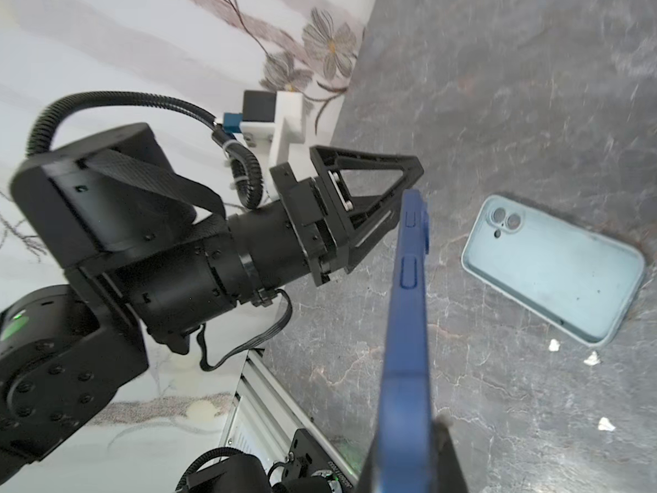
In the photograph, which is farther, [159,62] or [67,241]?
[159,62]

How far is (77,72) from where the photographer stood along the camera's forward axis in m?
0.538

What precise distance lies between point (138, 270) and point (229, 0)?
0.486 metres

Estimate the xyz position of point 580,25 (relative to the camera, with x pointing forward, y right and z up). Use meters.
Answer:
(0.303, 0.235, 0.195)

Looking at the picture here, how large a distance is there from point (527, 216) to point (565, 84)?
122 millimetres

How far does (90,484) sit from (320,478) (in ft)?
1.285

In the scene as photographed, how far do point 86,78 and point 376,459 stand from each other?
2.023 ft

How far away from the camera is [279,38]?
2.088ft

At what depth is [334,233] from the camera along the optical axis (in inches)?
9.56

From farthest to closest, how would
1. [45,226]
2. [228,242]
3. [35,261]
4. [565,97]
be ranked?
1. [35,261]
2. [565,97]
3. [228,242]
4. [45,226]

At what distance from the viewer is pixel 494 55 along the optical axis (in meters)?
0.386

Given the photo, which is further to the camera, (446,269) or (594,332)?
(446,269)

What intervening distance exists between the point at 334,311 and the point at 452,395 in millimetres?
221

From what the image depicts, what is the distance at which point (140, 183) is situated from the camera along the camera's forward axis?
232mm

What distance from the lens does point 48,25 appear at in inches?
20.36

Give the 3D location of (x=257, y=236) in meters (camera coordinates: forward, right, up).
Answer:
(0.270, -0.044, 0.007)

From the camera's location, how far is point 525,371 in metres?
0.282

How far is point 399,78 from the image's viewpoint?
529 mm

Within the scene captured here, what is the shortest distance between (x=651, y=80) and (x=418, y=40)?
1.090 ft

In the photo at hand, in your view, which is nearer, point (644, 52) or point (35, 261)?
point (644, 52)

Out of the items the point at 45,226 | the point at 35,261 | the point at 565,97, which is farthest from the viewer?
the point at 35,261

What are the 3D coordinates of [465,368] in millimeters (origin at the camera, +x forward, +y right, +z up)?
(332, 129, -107)

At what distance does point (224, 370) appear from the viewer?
0.699 meters
